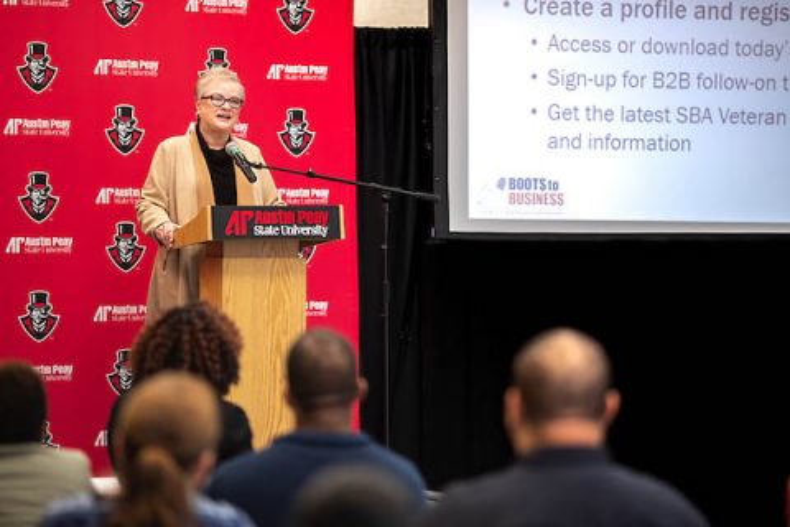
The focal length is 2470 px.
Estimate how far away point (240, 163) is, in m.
9.726
